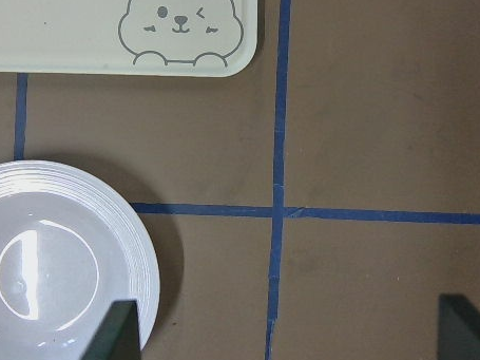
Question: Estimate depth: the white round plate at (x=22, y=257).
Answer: 18.0 in.

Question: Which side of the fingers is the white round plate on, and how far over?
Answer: Left 8.8 in.

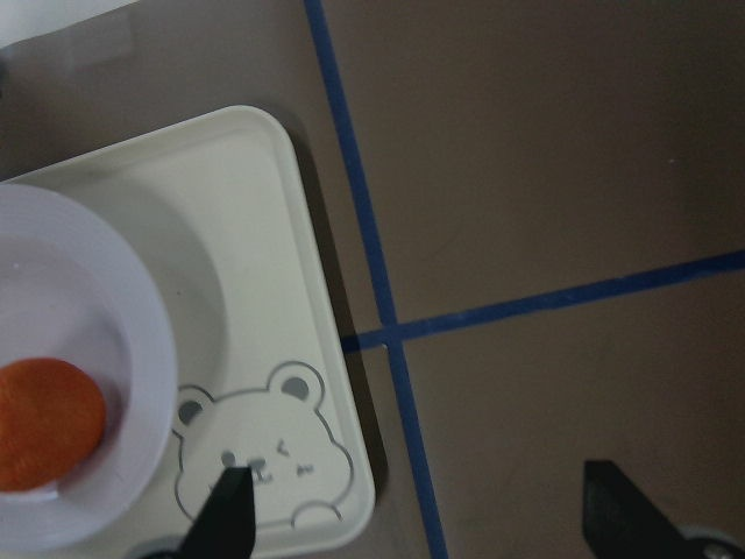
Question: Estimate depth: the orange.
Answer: 11.7 in.

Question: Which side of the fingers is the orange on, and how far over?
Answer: Left 7.5 in.

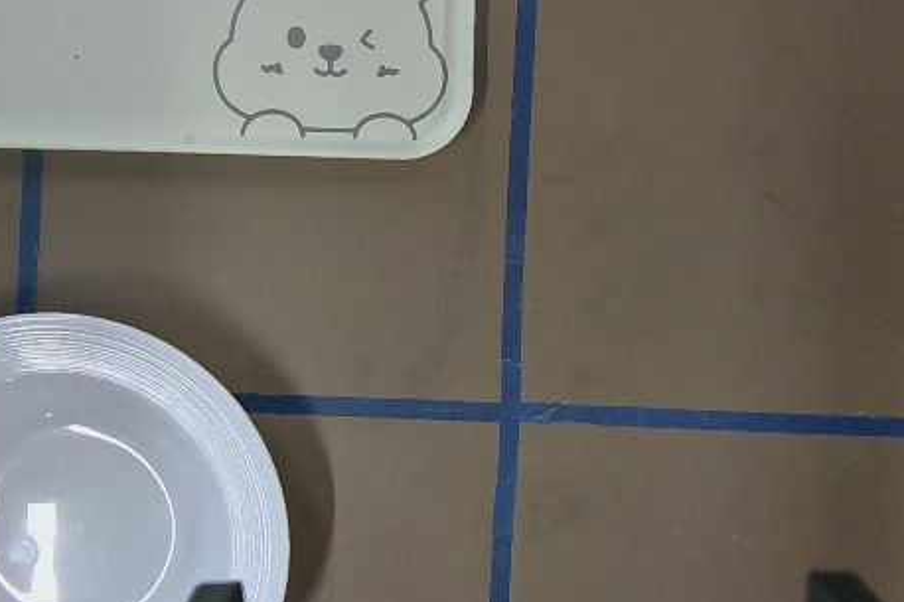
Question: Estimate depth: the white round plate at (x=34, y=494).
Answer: 18.1 in.

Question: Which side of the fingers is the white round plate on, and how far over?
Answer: Left 8.7 in.

